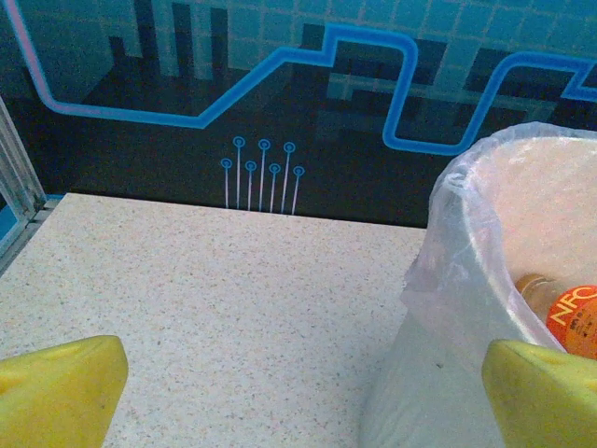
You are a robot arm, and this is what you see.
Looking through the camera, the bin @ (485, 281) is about 14.7 centimetres away.
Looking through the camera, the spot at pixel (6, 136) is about 51.0 centimetres away.
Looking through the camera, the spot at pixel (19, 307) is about 43.2 centimetres away.
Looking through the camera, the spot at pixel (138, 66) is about 45.8 centimetres away.
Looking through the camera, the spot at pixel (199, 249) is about 53.1 centimetres away.
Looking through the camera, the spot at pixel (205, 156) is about 54.3 centimetres away.
